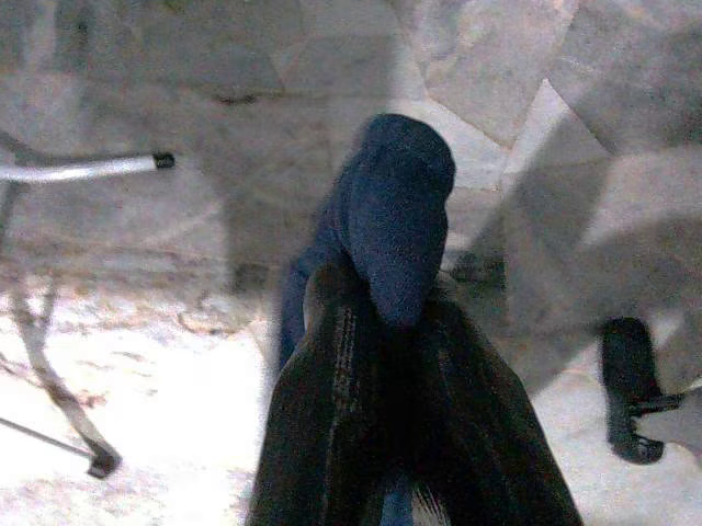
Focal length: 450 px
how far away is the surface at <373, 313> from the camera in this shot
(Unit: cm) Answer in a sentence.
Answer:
That's 7.0 centimetres.
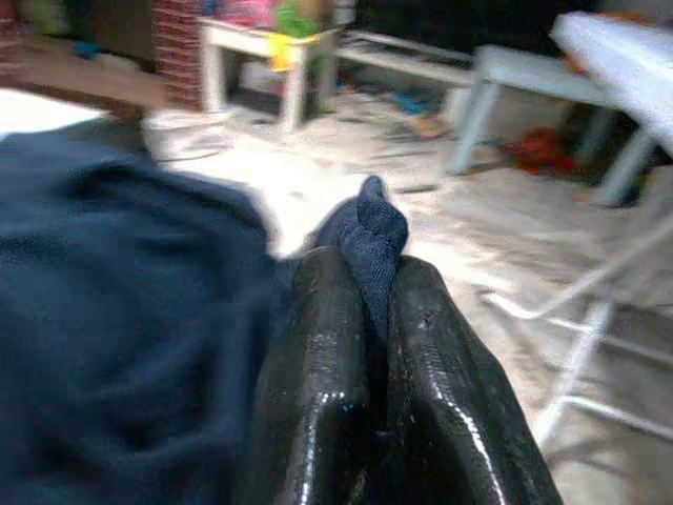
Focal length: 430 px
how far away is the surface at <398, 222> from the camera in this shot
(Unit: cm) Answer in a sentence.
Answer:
That's 8.5 centimetres.
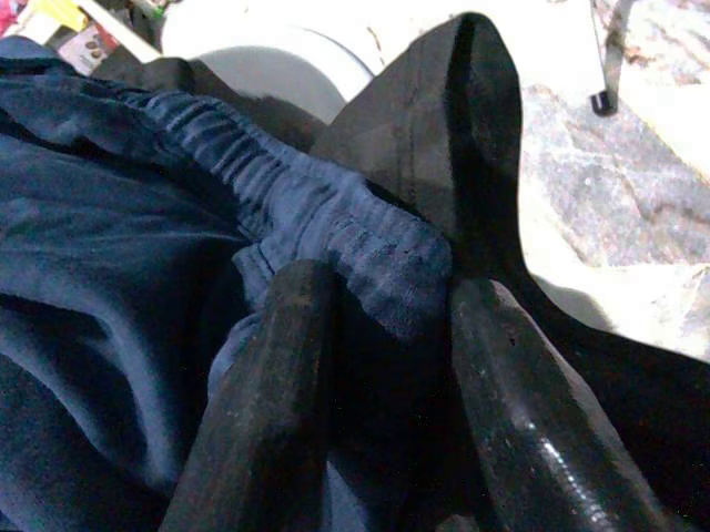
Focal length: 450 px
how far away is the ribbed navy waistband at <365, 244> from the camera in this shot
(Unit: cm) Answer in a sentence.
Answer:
That's 9.4 centimetres.
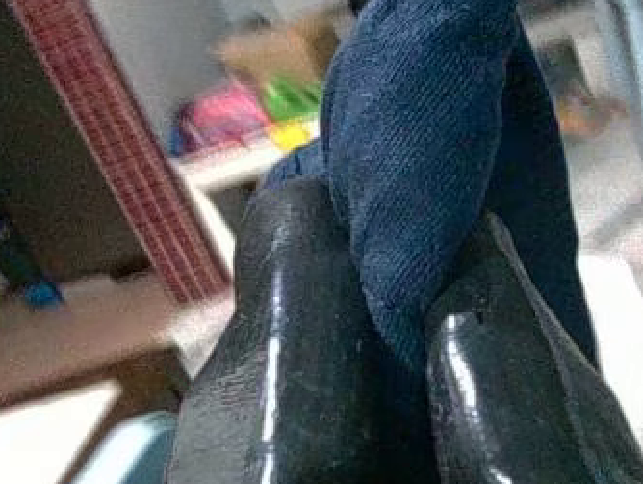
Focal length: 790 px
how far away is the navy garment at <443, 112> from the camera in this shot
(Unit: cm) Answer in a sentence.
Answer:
That's 7.2 centimetres.
